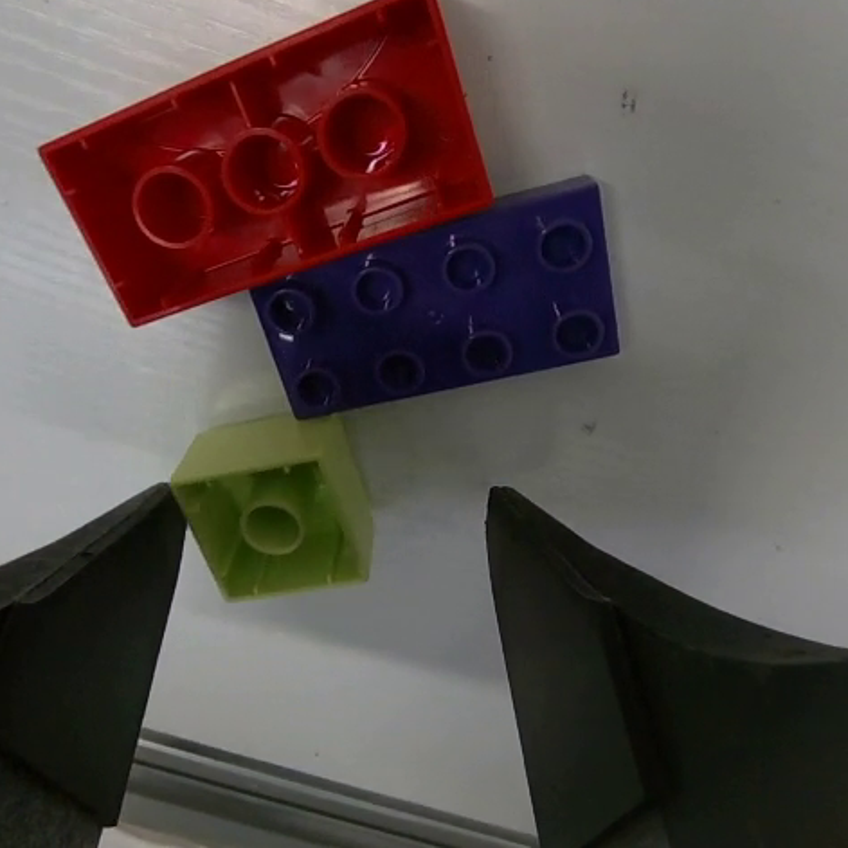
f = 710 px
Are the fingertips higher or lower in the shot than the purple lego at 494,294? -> lower
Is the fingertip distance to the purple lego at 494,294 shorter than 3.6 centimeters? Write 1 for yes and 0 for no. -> 0
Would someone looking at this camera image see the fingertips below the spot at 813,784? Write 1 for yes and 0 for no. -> 0
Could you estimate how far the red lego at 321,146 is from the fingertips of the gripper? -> 7 centimeters
